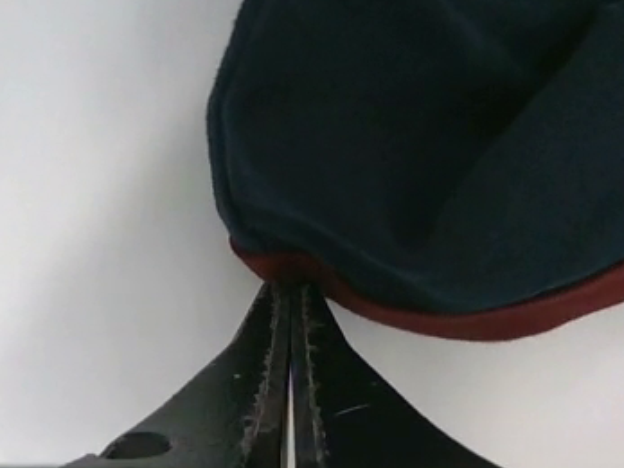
What's the distance to point (63,117) from the camera position? Roughly is fine. Reply in plain English.
Looks like 159 millimetres.
Judging from the image, how far is point (320,243) from point (53,359)? Roughly is fine. Reply in plain English.
My estimate is 66 millimetres.
Please tell me the depth of point (53,359) as seen from the camera. Roughly is fine. Reply in plain English.
Estimated at 155 millimetres.
Estimate depth: point (292,13). Roughly is fine. Reply in plain English.
172 millimetres or so.
Judge whether point (38,299) lies more than 200 millimetres away from the camera. (yes/no)
no
How far apart, point to point, are point (63,117) and point (552,128)? Roughly is fine. Reply in plain English.
Looks like 113 millimetres.
For this image, is point (552,128) less than 300 millimetres away from the camera? (yes/no)
yes
